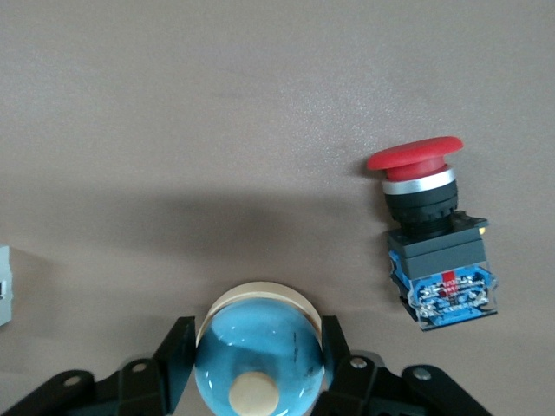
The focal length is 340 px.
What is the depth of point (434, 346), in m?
0.17
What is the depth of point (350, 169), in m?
0.16
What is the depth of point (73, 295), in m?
0.18
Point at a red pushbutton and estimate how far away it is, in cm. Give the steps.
Position in the image: (417, 159)
Endpoints: (378, 169), (461, 148)
Span in the image = √((461 − 378)² + (169 − 148)²) = 86 px
Actual span ≈ 3.2 cm
Depth = focal length × actual span / span in the image = 340 × 3.2 / 86 = 12.7 cm
